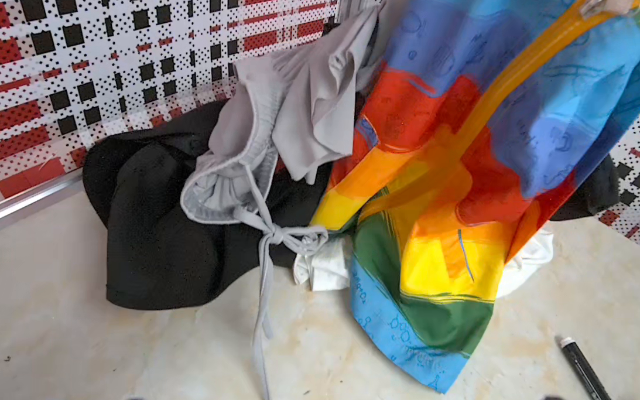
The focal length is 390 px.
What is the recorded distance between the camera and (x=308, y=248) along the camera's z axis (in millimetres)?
398

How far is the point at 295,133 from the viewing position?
304 mm

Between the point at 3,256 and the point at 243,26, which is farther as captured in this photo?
the point at 243,26

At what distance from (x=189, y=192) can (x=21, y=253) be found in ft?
0.717

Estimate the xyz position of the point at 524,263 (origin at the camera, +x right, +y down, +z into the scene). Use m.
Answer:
(0.267, 0.077, 0.498)

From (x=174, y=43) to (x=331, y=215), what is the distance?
1.132 ft

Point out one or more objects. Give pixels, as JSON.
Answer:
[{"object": "hanging garment", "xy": [472, 123]}]

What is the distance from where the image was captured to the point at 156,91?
0.563 m

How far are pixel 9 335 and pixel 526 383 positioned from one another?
0.489 meters

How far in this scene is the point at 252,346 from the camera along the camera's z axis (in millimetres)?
378

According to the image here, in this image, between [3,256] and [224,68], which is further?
[224,68]

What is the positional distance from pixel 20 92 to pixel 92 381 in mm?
293

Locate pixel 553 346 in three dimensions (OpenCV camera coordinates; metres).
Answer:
(0.264, 0.155, 0.431)

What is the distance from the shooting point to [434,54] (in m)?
0.260

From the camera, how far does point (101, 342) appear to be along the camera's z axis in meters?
0.365

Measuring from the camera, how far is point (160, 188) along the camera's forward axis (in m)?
0.403

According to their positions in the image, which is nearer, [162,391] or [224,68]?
[162,391]

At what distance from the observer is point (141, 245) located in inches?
15.03
